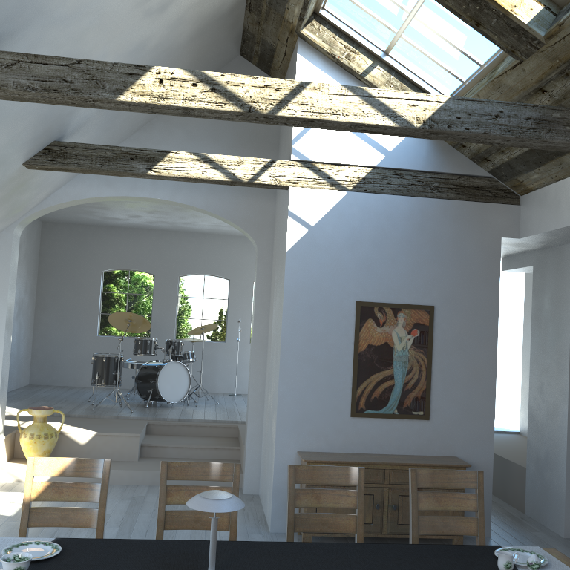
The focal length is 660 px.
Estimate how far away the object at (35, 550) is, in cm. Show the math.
Edge pixels: (2, 550), (61, 550)
Physical size ≈ 26.3 cm
Apparent size = 61 - 2 = 59 px
Depth = focal length · physical size / apparent size = 660 · 26.3 / 59 = 294.2 cm
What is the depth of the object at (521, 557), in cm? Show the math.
Edge pixels: (496, 548), (546, 565)
Physical size ≈ 25.7 cm
Apparent size = √((546 - 496)² + (565 - 548)²) = 53 px
Depth = focal length · physical size / apparent size = 660 · 25.7 / 53 = 320.0 cm
